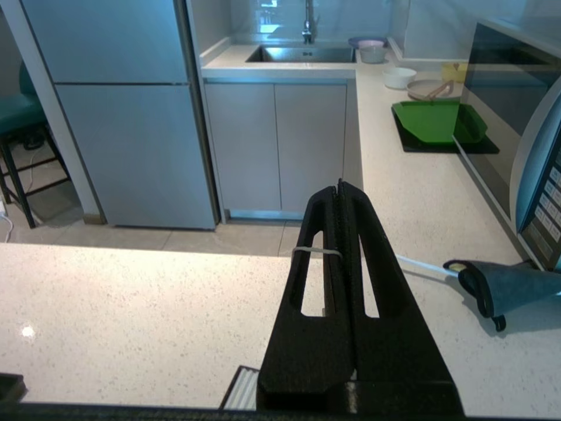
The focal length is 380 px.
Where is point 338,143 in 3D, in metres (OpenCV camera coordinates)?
(0.233, -0.270, 1.513)

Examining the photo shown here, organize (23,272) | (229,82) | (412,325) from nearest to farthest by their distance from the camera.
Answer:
(412,325), (23,272), (229,82)

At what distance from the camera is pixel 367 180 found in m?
0.740

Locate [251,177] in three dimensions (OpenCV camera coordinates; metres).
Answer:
(-0.126, -0.145, 1.675)

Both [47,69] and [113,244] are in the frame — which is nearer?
[47,69]

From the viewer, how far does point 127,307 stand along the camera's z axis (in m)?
0.516

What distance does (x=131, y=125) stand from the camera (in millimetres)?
1591

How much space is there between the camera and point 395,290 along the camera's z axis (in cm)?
8.6

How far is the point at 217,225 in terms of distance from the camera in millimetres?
1851

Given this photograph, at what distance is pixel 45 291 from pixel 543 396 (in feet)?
2.090

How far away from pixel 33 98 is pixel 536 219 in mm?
2322

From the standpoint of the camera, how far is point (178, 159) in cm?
163.3

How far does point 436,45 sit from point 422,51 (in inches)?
1.98

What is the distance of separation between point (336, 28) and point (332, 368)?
1.904 metres

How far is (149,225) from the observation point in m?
1.870

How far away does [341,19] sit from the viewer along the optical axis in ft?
5.634

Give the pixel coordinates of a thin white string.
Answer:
[317, 251]

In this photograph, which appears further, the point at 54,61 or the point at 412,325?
the point at 54,61
